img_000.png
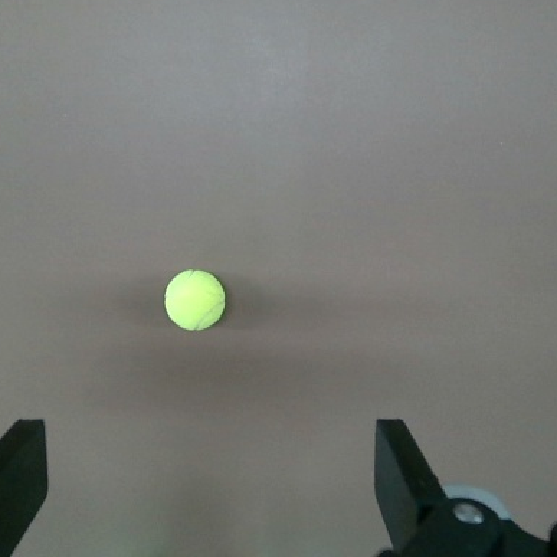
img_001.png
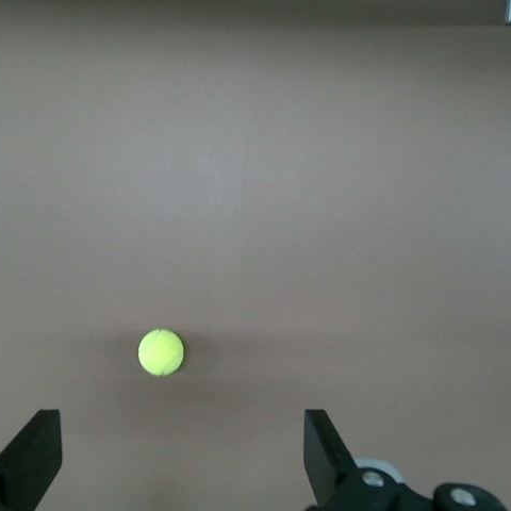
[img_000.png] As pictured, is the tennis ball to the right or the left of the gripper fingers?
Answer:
left
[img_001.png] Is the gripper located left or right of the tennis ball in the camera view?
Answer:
right
